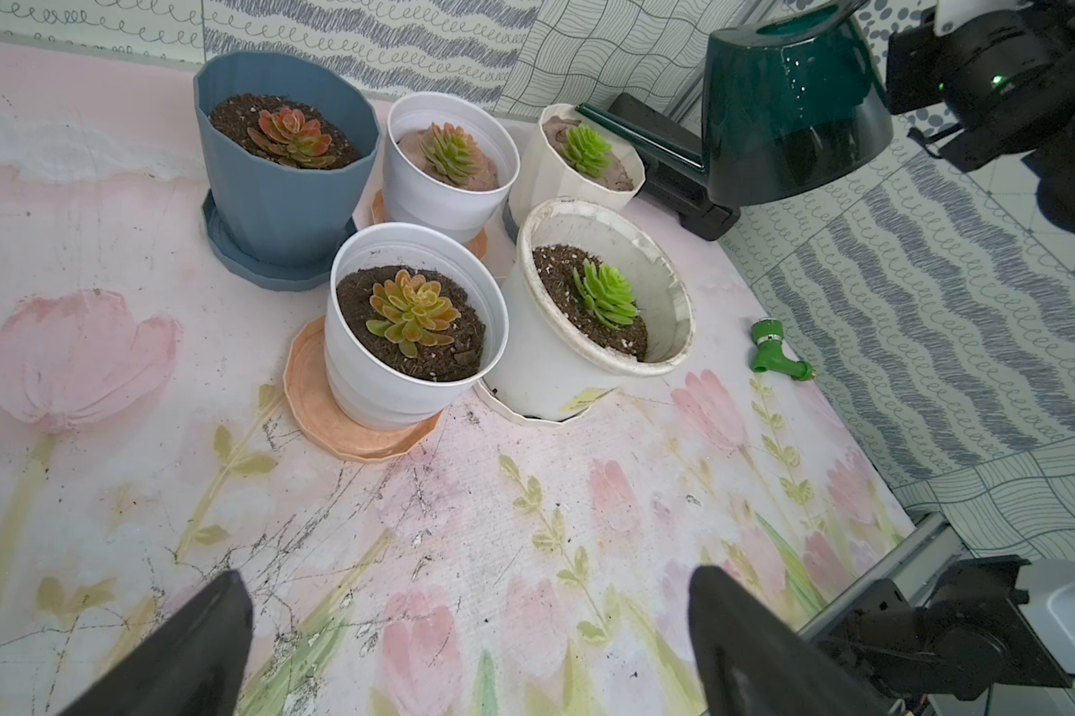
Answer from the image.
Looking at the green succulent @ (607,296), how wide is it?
The width of the green succulent @ (607,296) is 40 mm.

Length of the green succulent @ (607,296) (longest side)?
The real-world length of the green succulent @ (607,296) comes to approximately 62 mm.

